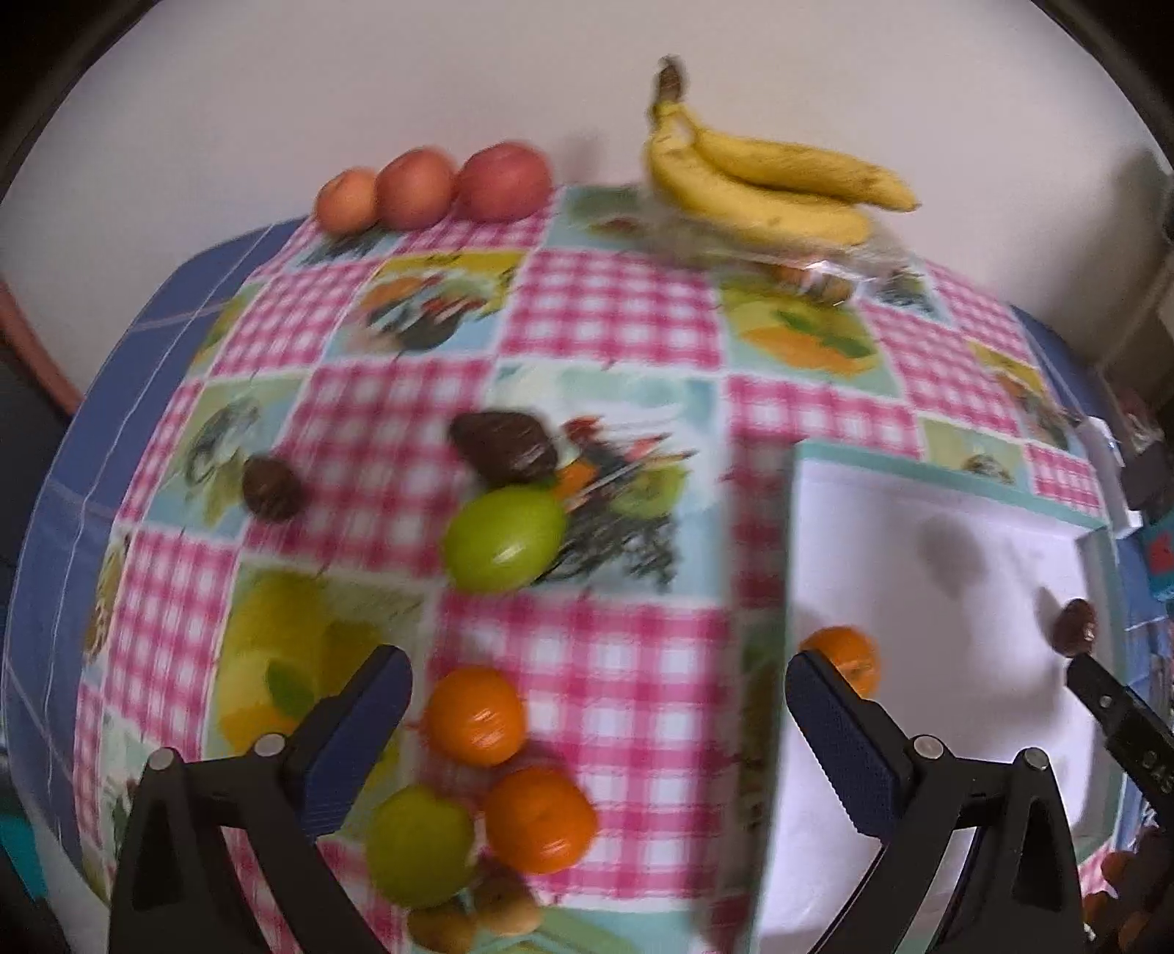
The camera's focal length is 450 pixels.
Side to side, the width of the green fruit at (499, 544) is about 48 millimeters.
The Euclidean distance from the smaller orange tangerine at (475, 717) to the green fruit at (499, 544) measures 60 millimeters.
